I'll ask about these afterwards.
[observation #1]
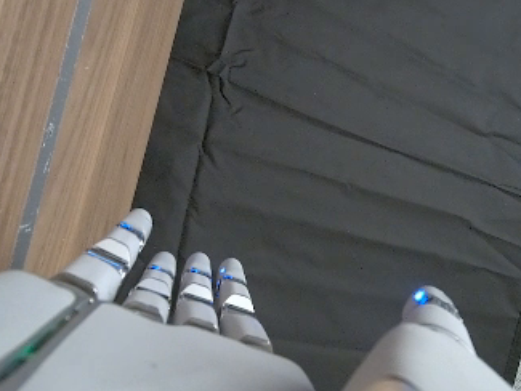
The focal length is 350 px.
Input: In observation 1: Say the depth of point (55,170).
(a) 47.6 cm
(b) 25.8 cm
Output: b
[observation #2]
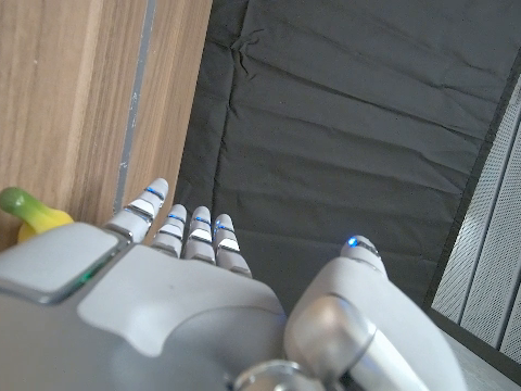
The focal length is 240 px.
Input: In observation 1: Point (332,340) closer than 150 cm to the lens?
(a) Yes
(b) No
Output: a
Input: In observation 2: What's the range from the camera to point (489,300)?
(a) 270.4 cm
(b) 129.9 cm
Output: b
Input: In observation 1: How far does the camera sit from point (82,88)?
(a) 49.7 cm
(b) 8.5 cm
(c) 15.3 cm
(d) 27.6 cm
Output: d
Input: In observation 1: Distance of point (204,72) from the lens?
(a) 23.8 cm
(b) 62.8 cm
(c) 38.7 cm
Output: b
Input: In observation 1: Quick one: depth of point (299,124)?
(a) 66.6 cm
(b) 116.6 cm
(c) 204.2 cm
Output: a
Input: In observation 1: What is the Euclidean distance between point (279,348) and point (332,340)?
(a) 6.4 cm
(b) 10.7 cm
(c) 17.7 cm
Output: b
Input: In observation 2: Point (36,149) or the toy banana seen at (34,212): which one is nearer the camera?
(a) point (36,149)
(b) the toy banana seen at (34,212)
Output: b
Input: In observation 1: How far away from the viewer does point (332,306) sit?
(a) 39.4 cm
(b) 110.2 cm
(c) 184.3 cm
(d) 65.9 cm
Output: d
